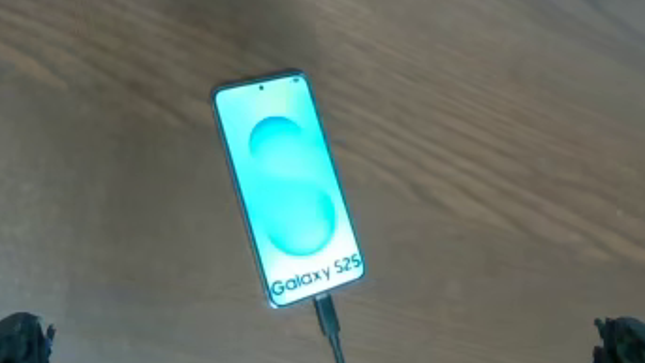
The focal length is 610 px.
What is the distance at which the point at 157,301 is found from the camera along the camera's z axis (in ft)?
1.197

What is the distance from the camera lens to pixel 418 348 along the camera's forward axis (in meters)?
0.427

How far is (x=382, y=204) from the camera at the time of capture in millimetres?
436

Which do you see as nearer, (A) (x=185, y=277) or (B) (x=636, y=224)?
(A) (x=185, y=277)

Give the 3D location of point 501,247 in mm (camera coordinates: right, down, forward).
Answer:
(136, 49, 471)

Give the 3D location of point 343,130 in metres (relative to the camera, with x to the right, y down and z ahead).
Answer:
(0.015, -0.037, 0.434)

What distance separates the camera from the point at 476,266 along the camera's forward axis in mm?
459

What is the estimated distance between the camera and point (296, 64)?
429 millimetres

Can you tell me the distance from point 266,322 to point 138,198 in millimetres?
110

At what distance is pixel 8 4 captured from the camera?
35.9 cm

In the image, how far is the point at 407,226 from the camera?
0.441 m

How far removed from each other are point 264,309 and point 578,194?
11.29 inches

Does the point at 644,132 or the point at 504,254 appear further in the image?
the point at 644,132

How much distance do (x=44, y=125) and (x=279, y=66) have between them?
0.513 feet

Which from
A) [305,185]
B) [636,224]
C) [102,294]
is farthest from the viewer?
[636,224]

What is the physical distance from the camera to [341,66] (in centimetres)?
44.3

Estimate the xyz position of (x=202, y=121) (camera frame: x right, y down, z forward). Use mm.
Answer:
(-78, -39, 394)

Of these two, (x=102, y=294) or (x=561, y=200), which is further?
(x=561, y=200)

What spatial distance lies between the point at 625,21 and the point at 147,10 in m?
0.450

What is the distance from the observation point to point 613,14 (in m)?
0.575

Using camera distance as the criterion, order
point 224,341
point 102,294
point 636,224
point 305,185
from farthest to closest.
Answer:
point 636,224
point 305,185
point 224,341
point 102,294

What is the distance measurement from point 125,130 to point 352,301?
184 millimetres

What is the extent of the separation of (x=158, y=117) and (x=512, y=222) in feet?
0.912
